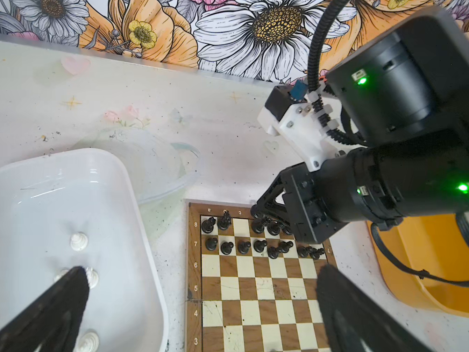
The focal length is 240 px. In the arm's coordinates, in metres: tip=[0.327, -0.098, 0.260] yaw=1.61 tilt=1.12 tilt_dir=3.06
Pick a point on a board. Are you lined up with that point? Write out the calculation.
Board: at (258, 293)
Going straight down, the gripper lands at: (150, 317)
Offset right in the image ≈ 0.141 m
Offset up in the image ≈ 0.026 m
Image right, in the arm's axes = (cos(yaw), sin(yaw)) = (cos(1.61), sin(1.61)) = (-0.039, 0.999)
Image up, in the arm's axes = (-sin(yaw), cos(yaw)) = (-0.999, -0.039)
Move = offset right × image right + offset up × image up = 0.141 × (-0.039, 0.999) + 0.026 × (-0.999, -0.039) = (-0.031, 0.140) m
Target = tip + move = (0.327, -0.098) + (-0.031, 0.140) = (0.296, 0.042) m
Length of the move = √((-0.031)² + 0.140²) = 0.143 m
Lined up (within 0.02 m)? 0.143 ≥ 0.02, so no
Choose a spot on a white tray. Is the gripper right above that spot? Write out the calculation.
White tray: at (22, 198)
Going straight down, the gripper lands at: (150, 317)
Offset right in the image ≈ -0.178 m
Offset up in the image ≈ 0.119 m
Image right, in the arm's axes = (cos(yaw), sin(yaw)) = (cos(1.61), sin(1.61)) = (-0.039, 0.999)
Image up, in the arm's axes = (-sin(yaw), cos(yaw)) = (-0.999, -0.039)
Move = offset right × image right + offset up × image up = -0.178 × (-0.039, 0.999) + 0.119 × (-0.999, -0.039) = (-0.112, -0.182) m
Target = tip + move = (0.327, -0.098) + (-0.112, -0.182) = (0.215, -0.280) m
Length of the move = √((-0.112)² + (-0.182)²) = 0.214 m
Lined up (within 0.02 m)? 0.214 ≥ 0.02, so no
